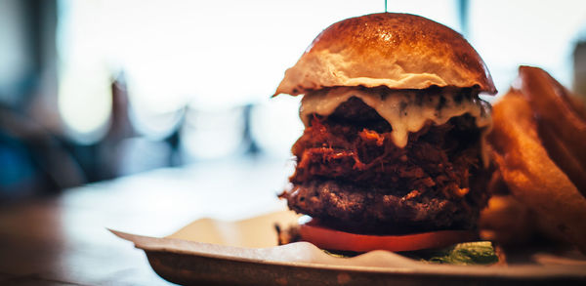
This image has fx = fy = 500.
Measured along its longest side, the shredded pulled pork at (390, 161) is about 0.092 m.
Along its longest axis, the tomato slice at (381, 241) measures 0.083 m.
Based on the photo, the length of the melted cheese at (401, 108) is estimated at 0.092 m.
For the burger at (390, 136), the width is 0.116 m.
